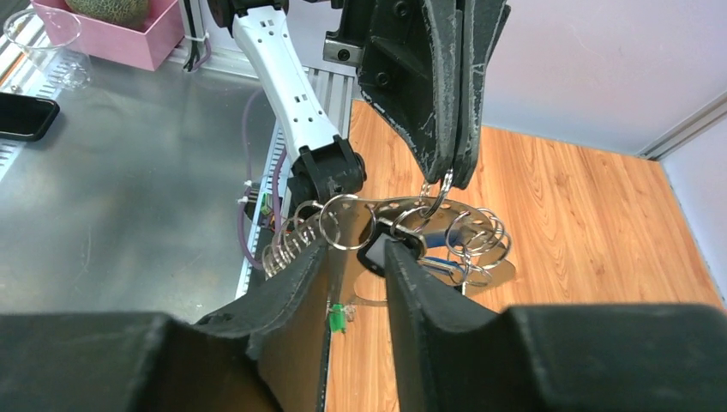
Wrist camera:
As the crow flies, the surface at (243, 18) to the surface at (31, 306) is 43 cm.
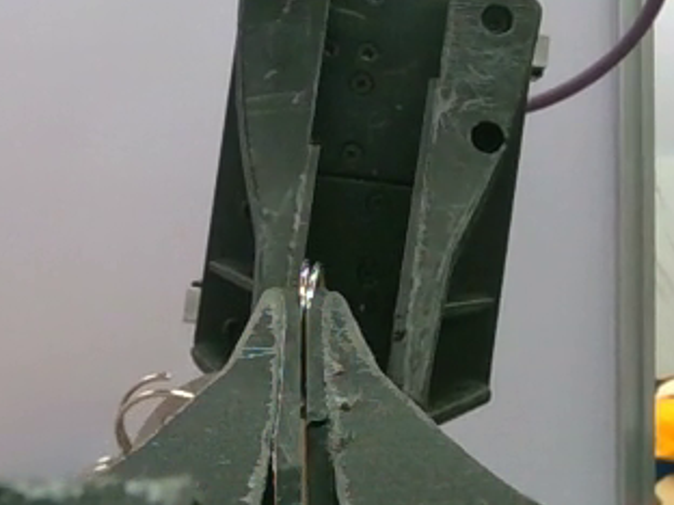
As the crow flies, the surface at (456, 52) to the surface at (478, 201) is 4 cm.
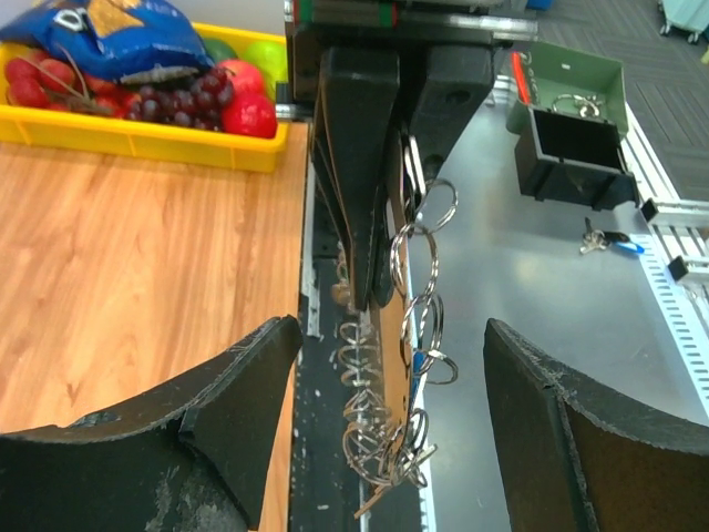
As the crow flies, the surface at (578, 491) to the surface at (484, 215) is 61 cm.
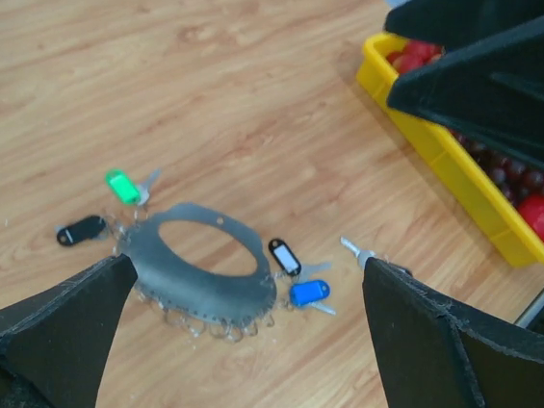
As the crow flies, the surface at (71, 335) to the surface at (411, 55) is 59 cm.
